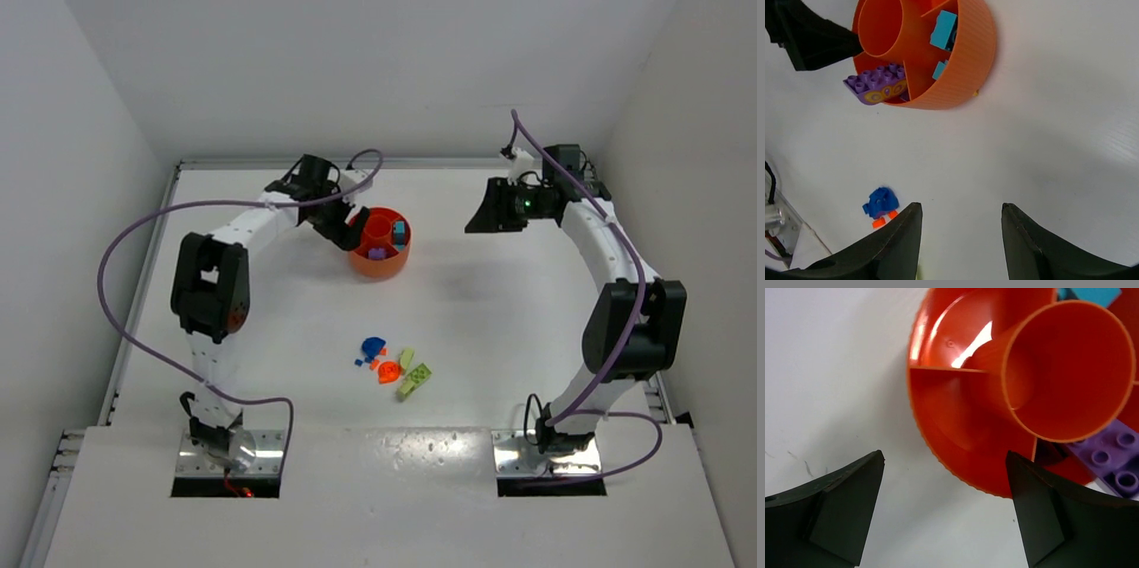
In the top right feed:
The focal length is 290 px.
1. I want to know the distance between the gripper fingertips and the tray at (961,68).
6.6 inches
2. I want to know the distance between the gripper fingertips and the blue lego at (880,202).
12.2 inches
